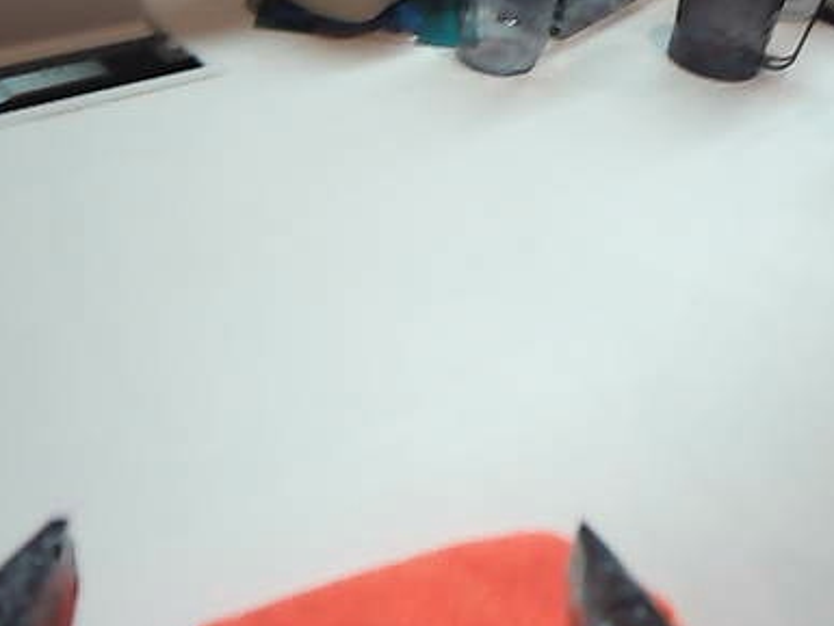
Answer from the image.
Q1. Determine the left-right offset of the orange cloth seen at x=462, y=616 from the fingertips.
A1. right: 2.4 centimeters

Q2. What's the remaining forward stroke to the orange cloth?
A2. approx. 16.4 centimeters

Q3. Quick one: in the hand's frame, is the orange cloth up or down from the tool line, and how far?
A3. down: 22.7 centimeters

